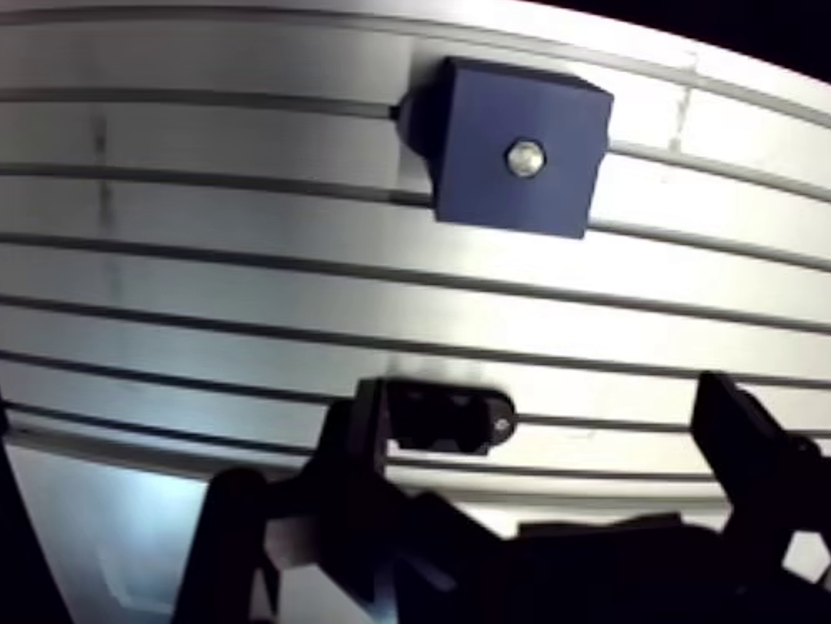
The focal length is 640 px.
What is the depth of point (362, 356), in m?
0.422
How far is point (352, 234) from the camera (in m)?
0.380
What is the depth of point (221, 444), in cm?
45.8
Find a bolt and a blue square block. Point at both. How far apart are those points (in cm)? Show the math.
Bolt: at (526, 156), depth: about 28.4 cm
Blue square block: at (498, 104), depth: about 27.7 cm
Difference in the image plane: about 2.6 cm
Depth difference = 28.4 - 27.7 = 0.7 cm
Straight-line distance = sqrt(difference in the image plane^2 + depth difference^2) = sqrt(2.6^2 + 0.7^2) = 2.7 cm
